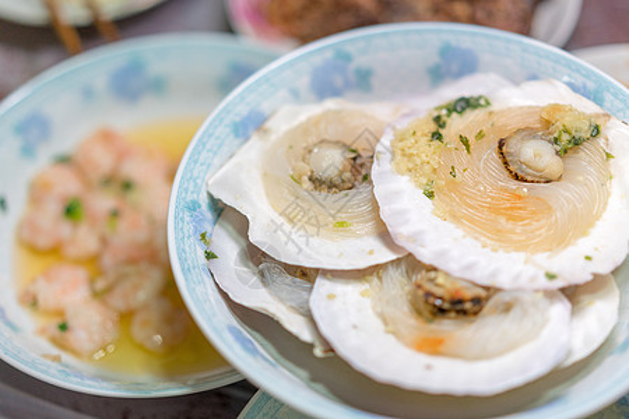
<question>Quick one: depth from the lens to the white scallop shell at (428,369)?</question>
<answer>about 306 millimetres</answer>
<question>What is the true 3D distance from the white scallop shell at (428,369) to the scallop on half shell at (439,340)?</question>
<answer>about 12 millimetres</answer>
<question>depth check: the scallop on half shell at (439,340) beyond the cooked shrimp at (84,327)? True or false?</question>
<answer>false</answer>
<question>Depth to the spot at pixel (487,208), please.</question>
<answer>about 333 millimetres</answer>
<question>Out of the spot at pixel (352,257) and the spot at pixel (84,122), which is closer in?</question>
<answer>the spot at pixel (352,257)</answer>
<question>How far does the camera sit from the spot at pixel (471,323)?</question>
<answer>about 317 millimetres</answer>
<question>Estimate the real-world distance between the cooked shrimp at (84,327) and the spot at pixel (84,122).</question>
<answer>about 148 millimetres</answer>
